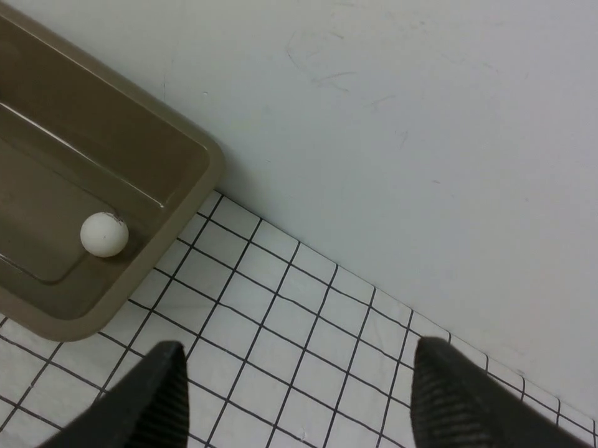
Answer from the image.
### Ranking pixel 122,39 and pixel 527,395 by distance from the camera, which comes out farther?
A) pixel 122,39 B) pixel 527,395
B)

### Ranking pixel 172,404 and pixel 451,167 by distance from the camera, which comes out farther?
A) pixel 451,167 B) pixel 172,404
A)

### What is the distance between the camera and pixel 65,98?
A) 53 cm B) 29 cm
A)

### Can you tell how far pixel 63,84 is from the camera?
A) 14 cm B) 27 cm C) 52 cm D) 7 cm
C)

